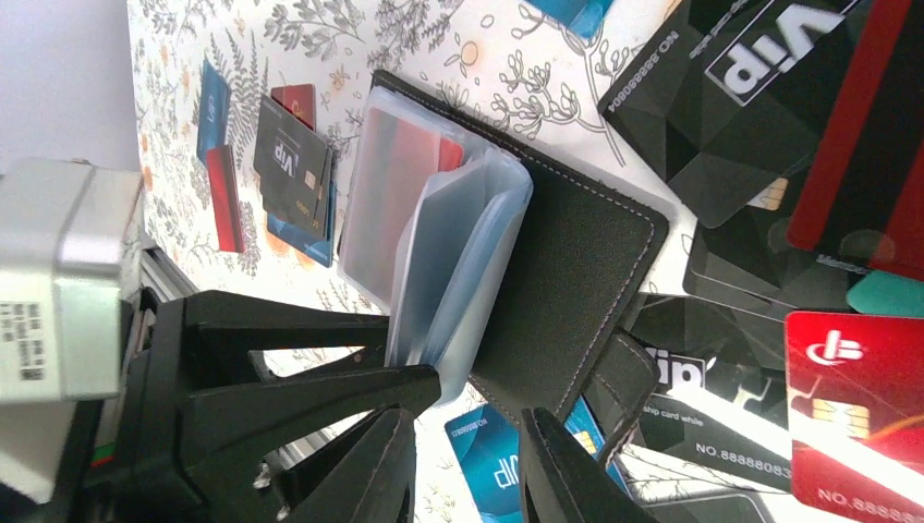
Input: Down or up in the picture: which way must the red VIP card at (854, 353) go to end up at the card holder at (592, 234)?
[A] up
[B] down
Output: A
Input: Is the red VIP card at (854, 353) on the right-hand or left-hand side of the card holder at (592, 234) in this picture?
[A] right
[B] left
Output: A
